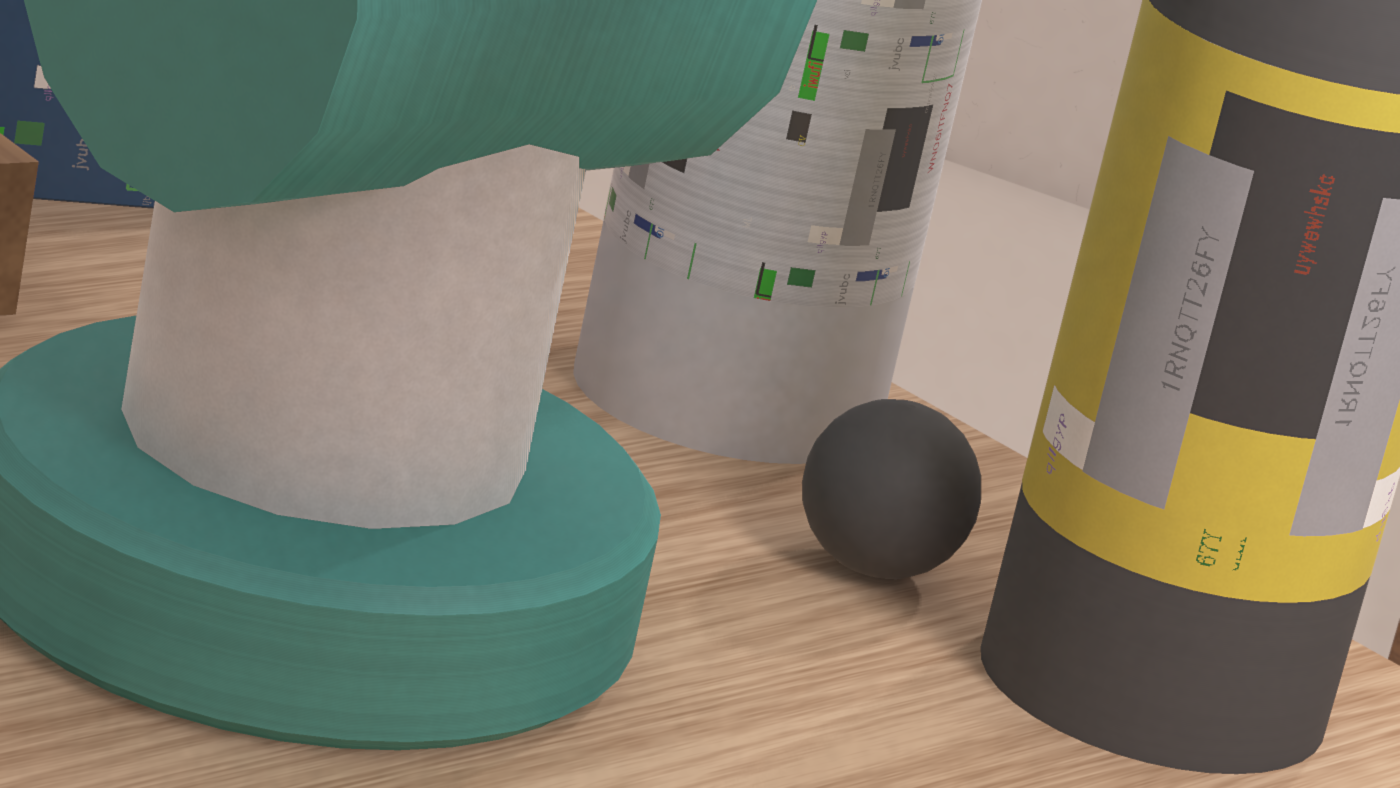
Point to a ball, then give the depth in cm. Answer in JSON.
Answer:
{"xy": [891, 488], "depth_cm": 87.4}

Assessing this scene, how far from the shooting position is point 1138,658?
83.0 centimetres

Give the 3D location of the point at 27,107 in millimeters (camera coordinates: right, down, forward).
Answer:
(-166, -71, 1000)

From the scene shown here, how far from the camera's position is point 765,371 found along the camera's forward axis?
3.077 feet

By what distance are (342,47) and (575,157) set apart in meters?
0.083

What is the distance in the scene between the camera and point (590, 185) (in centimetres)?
380.7

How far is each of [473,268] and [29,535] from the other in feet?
0.326

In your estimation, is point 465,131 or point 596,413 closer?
point 465,131

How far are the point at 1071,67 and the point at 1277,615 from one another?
3.224 m

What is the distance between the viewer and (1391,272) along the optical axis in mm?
801

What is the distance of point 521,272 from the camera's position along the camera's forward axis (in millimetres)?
777

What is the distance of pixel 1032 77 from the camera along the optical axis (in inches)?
159.11

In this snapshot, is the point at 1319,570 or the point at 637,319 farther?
the point at 637,319

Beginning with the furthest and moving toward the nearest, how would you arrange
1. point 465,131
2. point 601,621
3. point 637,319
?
point 637,319 → point 601,621 → point 465,131

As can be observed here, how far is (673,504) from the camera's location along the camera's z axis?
0.913 metres

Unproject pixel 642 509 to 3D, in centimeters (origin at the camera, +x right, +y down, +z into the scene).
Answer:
(-1.2, 2.3, 81.7)

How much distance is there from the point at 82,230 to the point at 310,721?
0.268 m

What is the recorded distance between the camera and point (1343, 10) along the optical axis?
778 millimetres
